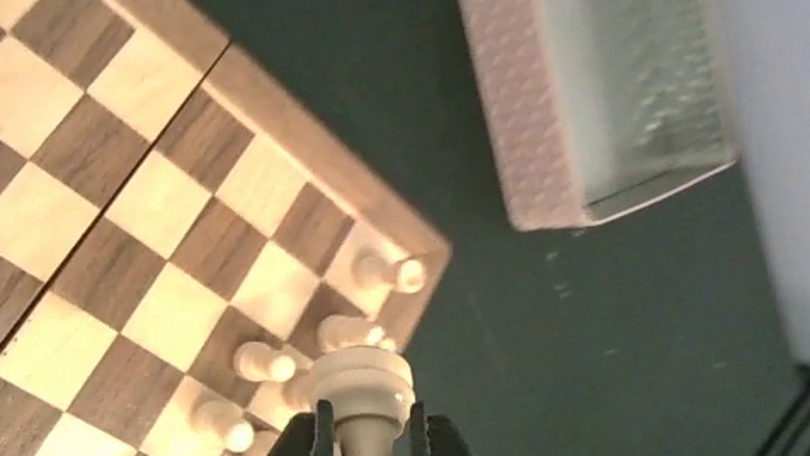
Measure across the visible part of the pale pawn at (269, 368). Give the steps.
Actual span ≈ 2.3 cm
Opposite edges: (237, 352), (290, 379)
Span in pixels = √((290 − 237)² + (379 − 352)²) = 59 px
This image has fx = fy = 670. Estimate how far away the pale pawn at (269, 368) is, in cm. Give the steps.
Depth = focal length × actual span ÷ span in pixels = 670 × 2.3 ÷ 59 = 26.1 cm
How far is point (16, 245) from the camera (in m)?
0.22
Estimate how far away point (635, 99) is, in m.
0.47
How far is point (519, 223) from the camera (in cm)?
38.4
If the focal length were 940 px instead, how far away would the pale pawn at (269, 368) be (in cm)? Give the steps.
Depth = focal length × actual span ÷ span in pixels = 940 × 2.3 ÷ 59 = 36.6 cm
